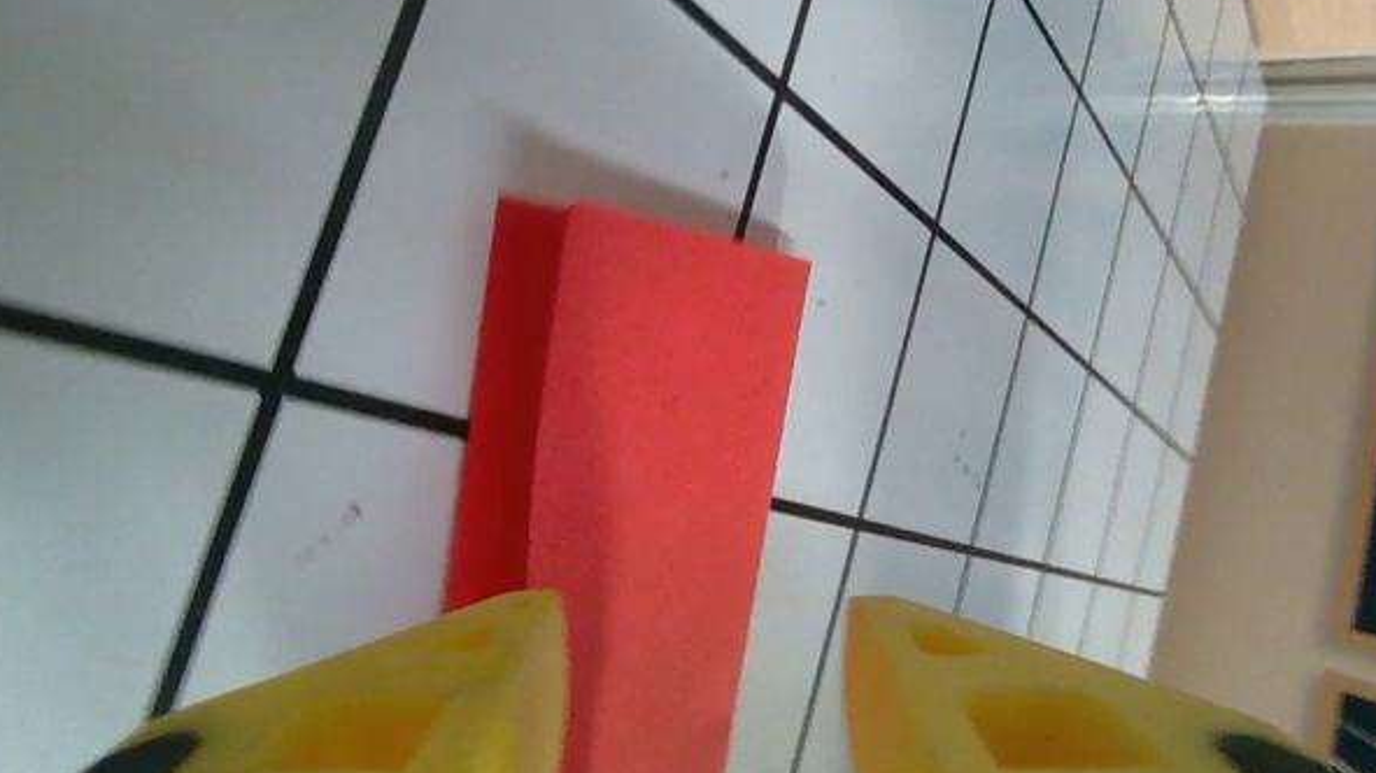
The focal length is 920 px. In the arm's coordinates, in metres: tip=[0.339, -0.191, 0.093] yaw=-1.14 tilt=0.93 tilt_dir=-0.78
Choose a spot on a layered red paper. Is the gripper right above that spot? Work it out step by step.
Layered red paper: at (636, 343)
Where the gripper would land: (289, 463)
Error right in the image: about 0.074 m
Error up in the image: about 0.008 m
Image right, in the arm's axes = (cos(yaw), sin(yaw)) = (cos(-1.14), sin(-1.14)) = (0.418, -0.909)
Image up, in the arm's axes = (-sin(yaw), cos(yaw)) = (0.909, 0.418)
Move = error right * image right + error up * image up = 0.074 * (0.418, -0.909) + 0.008 * (0.909, 0.418) = (0.038, -0.064) m
Goal = tip + move = (0.339, -0.191) + (0.038, -0.064) = (0.377, -0.255) m
Distance to move = sqrt(0.038^2 + (-0.064)^2) = 0.074 m
Lined up (within 0.02 m)? 0.074 >= 0.02, so no
